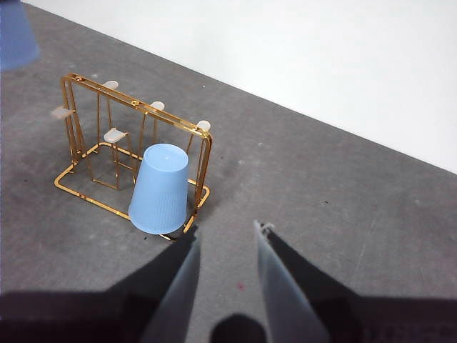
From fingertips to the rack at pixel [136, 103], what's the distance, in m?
0.338

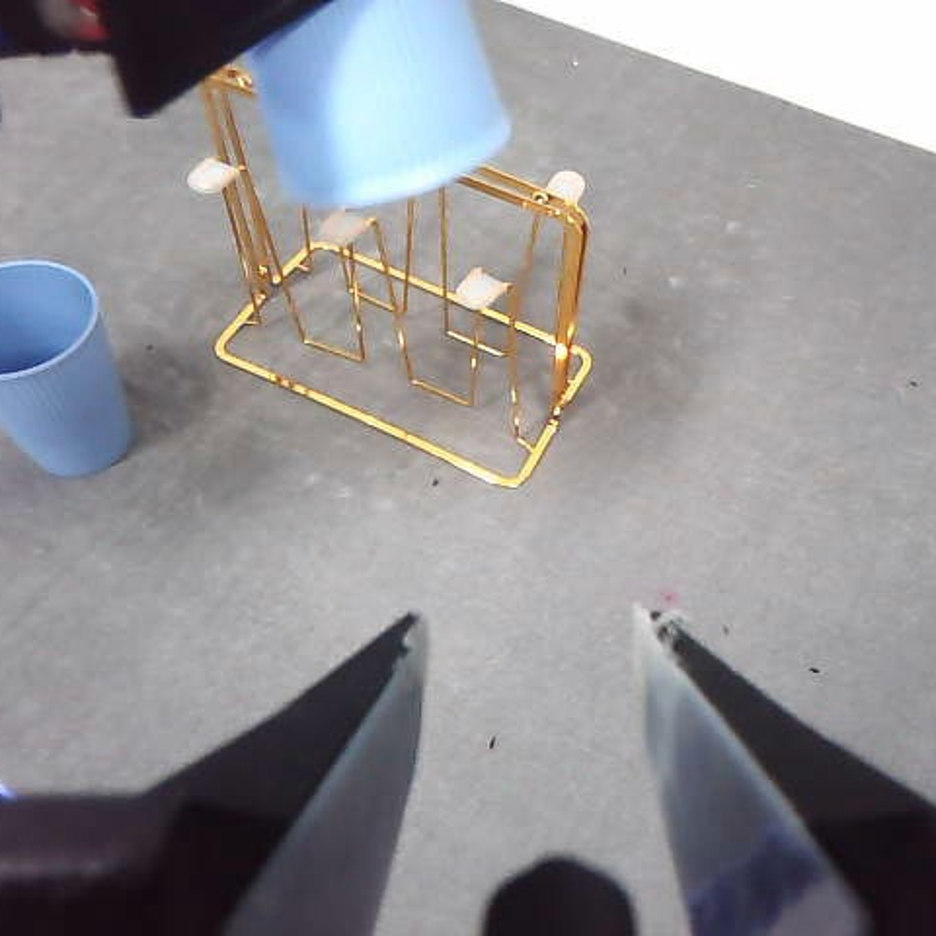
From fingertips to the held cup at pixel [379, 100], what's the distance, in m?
0.201

